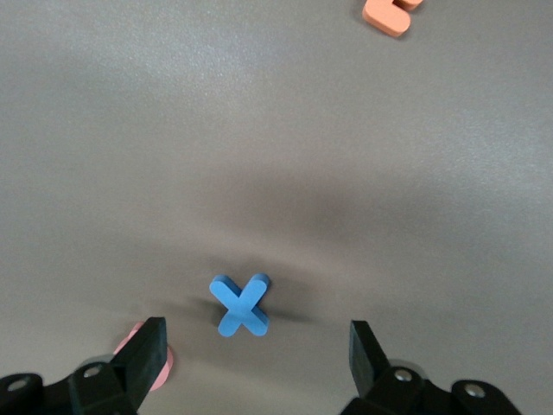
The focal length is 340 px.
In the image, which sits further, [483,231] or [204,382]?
[204,382]

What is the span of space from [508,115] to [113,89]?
18.1 cm

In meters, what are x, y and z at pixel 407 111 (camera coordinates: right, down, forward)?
(0.058, -0.046, 0.152)

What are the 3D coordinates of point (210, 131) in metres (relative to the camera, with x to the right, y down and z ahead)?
(-0.032, -0.037, 0.156)

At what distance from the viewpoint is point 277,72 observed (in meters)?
0.149

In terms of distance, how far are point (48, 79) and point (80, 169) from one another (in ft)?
0.140

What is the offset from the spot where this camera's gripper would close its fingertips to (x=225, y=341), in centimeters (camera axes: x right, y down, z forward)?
(-1.9, 0.9, 1.8)

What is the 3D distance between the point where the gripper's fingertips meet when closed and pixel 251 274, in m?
0.031

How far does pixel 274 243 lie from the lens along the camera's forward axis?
168 mm

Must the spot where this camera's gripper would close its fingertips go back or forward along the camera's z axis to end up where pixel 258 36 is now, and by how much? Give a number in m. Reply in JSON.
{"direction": "back", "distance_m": 0.018}

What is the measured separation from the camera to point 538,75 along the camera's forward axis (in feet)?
0.481

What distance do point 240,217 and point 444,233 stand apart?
10.1 cm

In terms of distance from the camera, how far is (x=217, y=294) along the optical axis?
0.168m

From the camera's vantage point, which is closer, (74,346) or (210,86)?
(210,86)

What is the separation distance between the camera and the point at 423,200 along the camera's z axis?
16.1 centimetres

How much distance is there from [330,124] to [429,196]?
0.059 meters

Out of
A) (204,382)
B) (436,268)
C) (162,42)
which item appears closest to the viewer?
(162,42)

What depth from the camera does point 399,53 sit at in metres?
0.146

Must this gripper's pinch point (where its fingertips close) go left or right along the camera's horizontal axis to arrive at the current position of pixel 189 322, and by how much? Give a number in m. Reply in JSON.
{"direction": "left", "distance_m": 0.038}

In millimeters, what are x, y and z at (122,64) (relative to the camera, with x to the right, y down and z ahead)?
(-71, -66, 150)

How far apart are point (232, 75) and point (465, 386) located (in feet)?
0.479

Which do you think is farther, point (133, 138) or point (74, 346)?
point (74, 346)

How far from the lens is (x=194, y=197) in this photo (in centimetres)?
16.4

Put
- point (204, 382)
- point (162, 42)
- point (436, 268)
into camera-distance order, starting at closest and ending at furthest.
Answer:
point (162, 42) < point (436, 268) < point (204, 382)

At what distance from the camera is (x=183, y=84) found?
0.152 meters

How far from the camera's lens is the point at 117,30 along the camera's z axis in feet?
0.483
